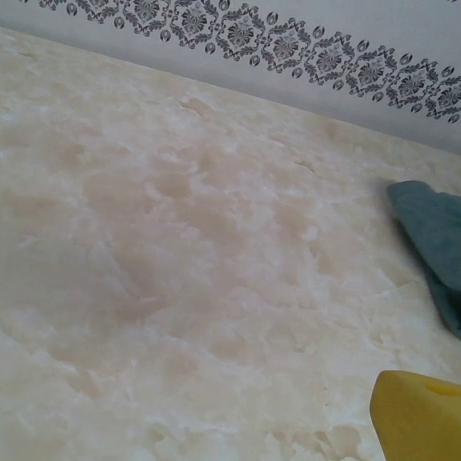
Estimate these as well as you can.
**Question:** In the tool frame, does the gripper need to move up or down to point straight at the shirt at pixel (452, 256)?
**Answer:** Down

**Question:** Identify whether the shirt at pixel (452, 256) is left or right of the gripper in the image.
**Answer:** Right

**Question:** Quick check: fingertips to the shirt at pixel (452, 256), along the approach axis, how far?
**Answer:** 303 millimetres

